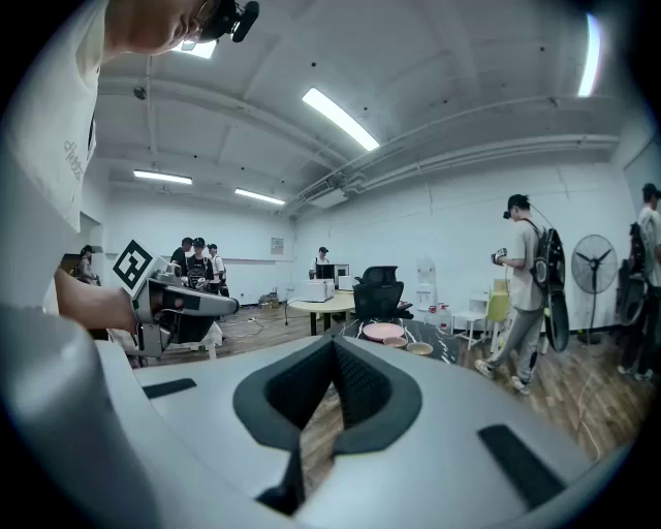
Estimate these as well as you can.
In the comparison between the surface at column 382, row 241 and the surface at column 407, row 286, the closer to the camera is the surface at column 407, row 286.
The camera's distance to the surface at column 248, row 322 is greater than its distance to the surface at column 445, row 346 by eight feet.
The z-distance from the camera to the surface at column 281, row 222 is seventeen feet.
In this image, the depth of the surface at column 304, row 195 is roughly twelve feet.
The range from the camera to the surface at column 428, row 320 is seven feet.
